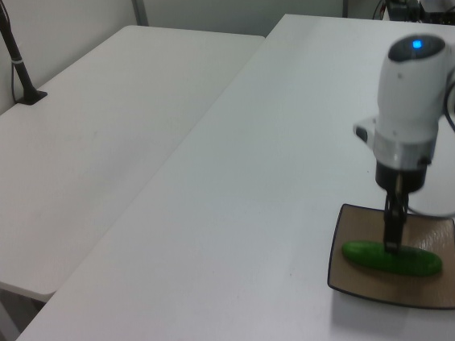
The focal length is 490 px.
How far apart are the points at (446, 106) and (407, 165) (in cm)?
9.9
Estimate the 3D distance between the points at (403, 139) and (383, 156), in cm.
4.7
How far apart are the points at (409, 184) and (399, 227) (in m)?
0.067
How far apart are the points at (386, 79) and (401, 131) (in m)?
0.077
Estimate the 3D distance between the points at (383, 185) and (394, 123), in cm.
11.7
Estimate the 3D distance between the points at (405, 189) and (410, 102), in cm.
15.2
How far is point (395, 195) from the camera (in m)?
0.744
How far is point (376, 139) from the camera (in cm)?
71.8
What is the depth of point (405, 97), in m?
0.639
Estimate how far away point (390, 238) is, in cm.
75.8
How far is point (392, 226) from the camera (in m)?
0.744
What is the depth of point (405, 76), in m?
0.627
